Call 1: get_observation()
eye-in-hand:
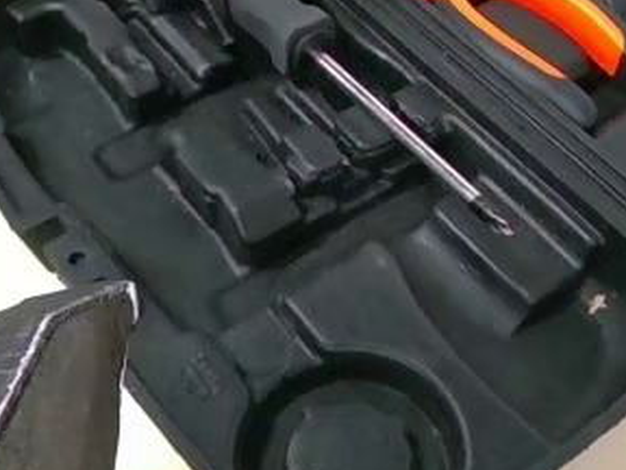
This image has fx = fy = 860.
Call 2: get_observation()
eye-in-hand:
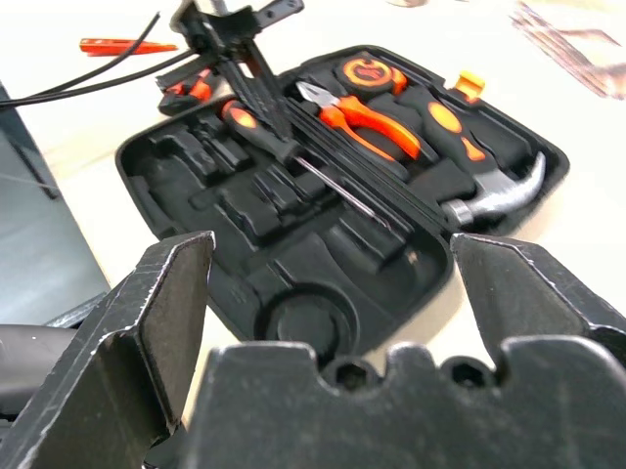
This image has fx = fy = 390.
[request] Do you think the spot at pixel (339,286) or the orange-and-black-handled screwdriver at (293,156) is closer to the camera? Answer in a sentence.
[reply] Measured from the camera, the closer of the spot at pixel (339,286) and the orange-and-black-handled screwdriver at (293,156) is the spot at pixel (339,286).
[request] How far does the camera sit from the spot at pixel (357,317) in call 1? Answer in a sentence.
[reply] The distance from the camera to the spot at pixel (357,317) in call 1 is 24 centimetres.
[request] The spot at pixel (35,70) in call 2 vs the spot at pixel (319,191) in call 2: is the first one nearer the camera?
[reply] nope
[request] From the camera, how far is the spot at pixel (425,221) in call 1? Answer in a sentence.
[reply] The camera sees the spot at pixel (425,221) in call 1 at a depth of 26 centimetres.
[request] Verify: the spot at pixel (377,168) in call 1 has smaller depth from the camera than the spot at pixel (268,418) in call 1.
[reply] nope
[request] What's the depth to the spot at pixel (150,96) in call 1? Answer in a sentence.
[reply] The spot at pixel (150,96) in call 1 appears at a camera distance of 29 centimetres.
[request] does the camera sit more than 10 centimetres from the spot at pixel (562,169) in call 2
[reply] yep
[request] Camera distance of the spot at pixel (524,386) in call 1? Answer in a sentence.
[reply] The camera's distance to the spot at pixel (524,386) in call 1 comes out to 23 centimetres.
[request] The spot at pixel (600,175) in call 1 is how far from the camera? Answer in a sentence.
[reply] Relative to the camera, the spot at pixel (600,175) in call 1 sits at a depth of 26 centimetres.
